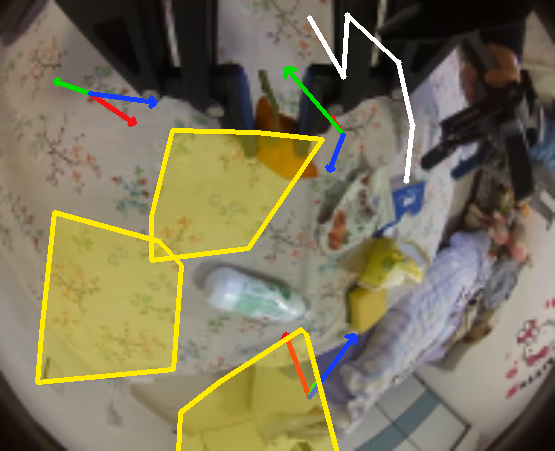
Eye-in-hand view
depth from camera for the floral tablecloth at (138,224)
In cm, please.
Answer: 14.5 centimetres
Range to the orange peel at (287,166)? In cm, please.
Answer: 12.2 centimetres
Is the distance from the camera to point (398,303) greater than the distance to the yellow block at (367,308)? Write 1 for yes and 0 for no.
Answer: 1
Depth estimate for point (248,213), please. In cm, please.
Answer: 18.2 centimetres
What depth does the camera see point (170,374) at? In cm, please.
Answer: 19.8 centimetres
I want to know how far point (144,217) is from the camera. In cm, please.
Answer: 14.6 centimetres
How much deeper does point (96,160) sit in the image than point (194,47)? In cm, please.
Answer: 6.9 centimetres
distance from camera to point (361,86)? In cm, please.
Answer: 6.3 centimetres
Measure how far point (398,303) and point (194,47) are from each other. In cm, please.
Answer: 54.1 centimetres
